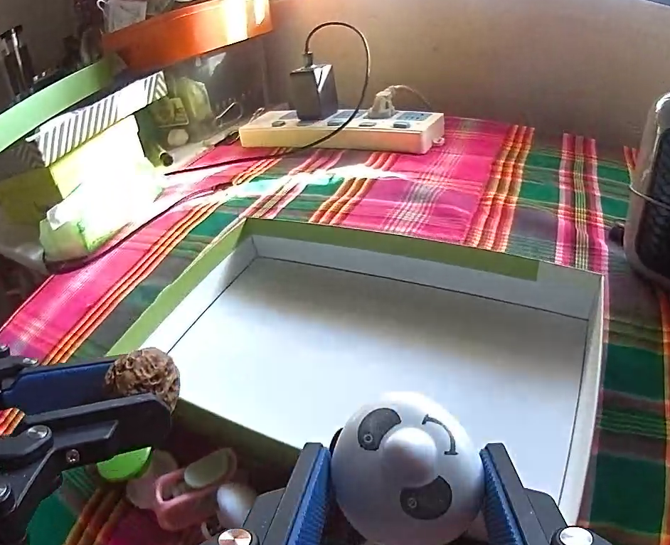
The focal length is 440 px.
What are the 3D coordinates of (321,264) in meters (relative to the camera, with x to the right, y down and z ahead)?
(-0.009, -0.006, 0.304)

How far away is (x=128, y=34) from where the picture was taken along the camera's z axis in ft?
1.839

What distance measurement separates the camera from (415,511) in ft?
0.309

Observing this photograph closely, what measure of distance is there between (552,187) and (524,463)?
0.922 feet

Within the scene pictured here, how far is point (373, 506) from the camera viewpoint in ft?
0.326

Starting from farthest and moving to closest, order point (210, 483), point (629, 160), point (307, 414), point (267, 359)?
point (629, 160) > point (267, 359) > point (307, 414) > point (210, 483)

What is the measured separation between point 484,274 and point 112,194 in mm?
381

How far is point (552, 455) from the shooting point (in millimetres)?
165

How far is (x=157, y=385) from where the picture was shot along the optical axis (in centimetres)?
14.4

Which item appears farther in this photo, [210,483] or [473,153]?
[473,153]

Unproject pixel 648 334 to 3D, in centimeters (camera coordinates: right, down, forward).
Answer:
(18.4, 3.0, 21.0)

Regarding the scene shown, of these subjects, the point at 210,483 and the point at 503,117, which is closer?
the point at 210,483

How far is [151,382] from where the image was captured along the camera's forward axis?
5.56 inches

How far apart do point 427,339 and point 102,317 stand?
255mm

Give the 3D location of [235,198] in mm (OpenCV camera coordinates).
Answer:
(-101, -76, 432)

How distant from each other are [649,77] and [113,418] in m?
0.622

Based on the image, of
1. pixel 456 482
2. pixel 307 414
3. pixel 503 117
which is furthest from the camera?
pixel 503 117

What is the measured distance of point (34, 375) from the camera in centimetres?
13.6

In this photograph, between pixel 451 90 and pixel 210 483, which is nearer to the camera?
pixel 210 483

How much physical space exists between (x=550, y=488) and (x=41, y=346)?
0.378 metres

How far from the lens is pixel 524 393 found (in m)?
0.195

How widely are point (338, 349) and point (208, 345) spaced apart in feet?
0.275

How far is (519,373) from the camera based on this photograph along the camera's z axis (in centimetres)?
20.5
